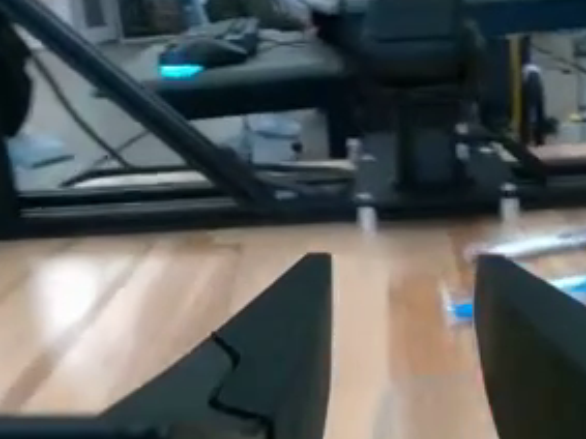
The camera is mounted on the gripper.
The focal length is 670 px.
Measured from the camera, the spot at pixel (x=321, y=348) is 9 centimeters away.
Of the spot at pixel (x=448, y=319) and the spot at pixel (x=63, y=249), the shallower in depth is the spot at pixel (x=448, y=319).
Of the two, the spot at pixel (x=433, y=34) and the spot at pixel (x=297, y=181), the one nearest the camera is the spot at pixel (x=433, y=34).
